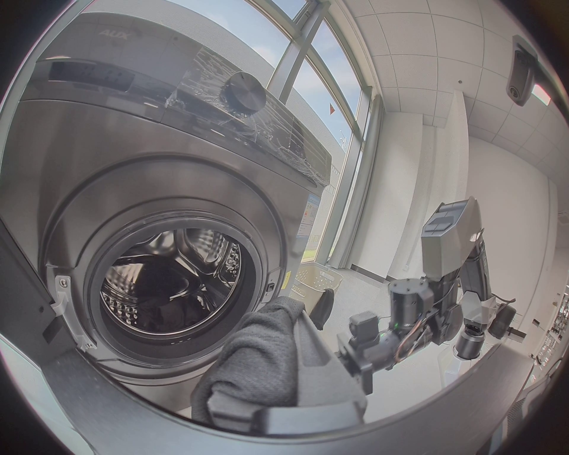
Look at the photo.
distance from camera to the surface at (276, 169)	25 cm
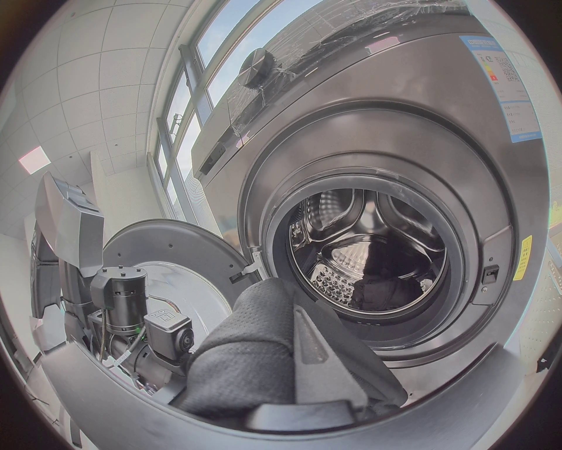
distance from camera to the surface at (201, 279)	28 cm
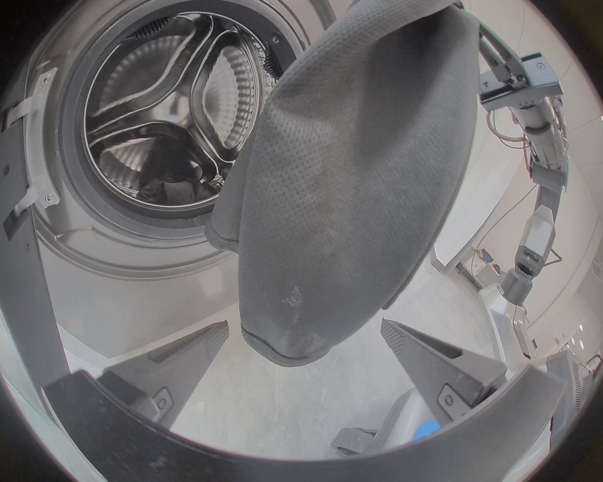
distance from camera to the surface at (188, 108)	27 cm
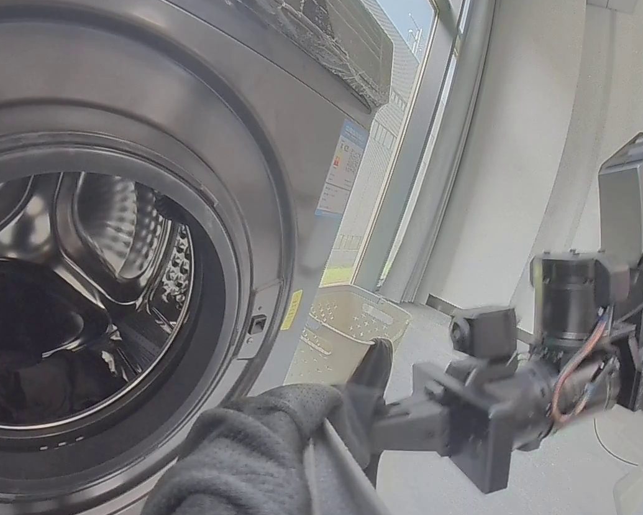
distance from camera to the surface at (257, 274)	33 cm
